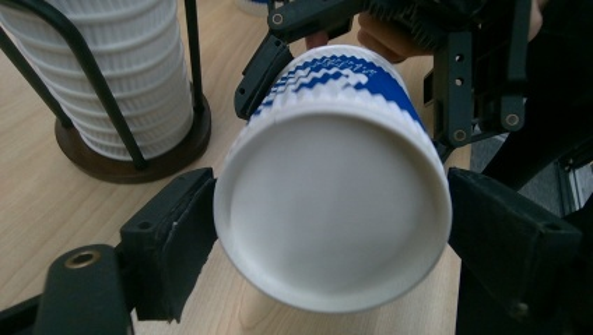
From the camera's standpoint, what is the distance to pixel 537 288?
0.063 metres

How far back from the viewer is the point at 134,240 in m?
0.062

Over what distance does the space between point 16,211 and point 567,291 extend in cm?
26.5

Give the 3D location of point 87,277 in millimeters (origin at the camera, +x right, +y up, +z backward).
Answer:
(-38, -20, -55)

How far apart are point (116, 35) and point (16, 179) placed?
0.460ft

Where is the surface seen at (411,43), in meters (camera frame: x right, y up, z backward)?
(0.062, 0.067, -0.163)

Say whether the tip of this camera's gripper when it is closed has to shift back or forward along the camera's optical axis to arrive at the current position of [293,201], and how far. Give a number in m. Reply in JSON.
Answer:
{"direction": "back", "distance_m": 0.045}

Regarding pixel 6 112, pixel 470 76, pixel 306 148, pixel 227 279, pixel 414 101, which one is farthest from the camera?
pixel 414 101

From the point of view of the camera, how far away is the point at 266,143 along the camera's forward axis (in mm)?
64

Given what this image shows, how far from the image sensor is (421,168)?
63 millimetres

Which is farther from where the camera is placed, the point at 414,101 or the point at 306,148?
the point at 414,101

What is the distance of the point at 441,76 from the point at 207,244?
119 mm

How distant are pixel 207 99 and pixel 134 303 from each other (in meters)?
0.225

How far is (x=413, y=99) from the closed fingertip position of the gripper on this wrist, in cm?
24.3

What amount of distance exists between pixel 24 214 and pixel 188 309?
121 mm

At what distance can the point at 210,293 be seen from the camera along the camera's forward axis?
18.5cm

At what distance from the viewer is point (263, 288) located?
0.076 metres

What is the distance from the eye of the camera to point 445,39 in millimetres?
130

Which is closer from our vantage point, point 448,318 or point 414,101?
point 448,318

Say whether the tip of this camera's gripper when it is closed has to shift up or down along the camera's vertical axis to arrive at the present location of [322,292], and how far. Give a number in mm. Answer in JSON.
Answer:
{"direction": "down", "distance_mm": 24}

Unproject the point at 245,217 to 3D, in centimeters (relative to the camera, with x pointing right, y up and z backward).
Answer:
(-1.2, -1.2, -7.2)

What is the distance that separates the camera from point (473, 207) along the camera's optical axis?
7.9 centimetres

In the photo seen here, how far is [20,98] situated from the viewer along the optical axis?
23.2 centimetres

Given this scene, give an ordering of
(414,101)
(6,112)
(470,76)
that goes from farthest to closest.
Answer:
(414,101)
(6,112)
(470,76)

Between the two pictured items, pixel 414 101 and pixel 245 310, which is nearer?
pixel 245 310

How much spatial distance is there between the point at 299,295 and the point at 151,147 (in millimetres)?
167

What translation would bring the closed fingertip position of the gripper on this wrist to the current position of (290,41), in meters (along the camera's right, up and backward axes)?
(-0.013, 0.067, -0.028)
